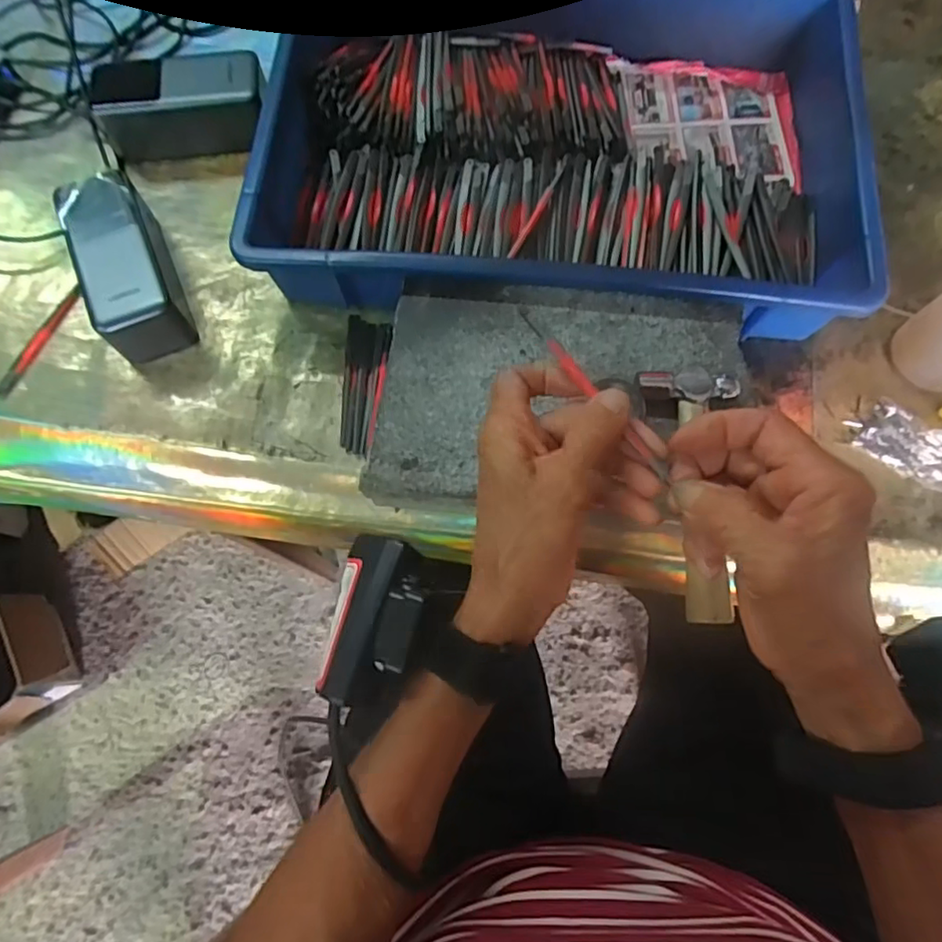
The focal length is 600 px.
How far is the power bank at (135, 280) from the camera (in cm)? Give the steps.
Opposite edges: (92, 175), (155, 360)
Physical size ≈ 14.2 cm
Size in pixels = √((155 − 92)² + (360 − 175)²) = 195 px
Distance from the camera = focal length × physical size ÷ size in pixels = 600 × 14.2 ÷ 195 = 43.7 cm
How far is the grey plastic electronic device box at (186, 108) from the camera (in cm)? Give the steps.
Opposite edges: (91, 108), (262, 91)
Physical size ≈ 13.7 cm
Size in pixels = √((262 − 91)² + (108 − 91)²) = 172 px
Distance from the camera = focal length × physical size ÷ size in pixels = 600 × 13.7 ÷ 172 = 47.8 cm
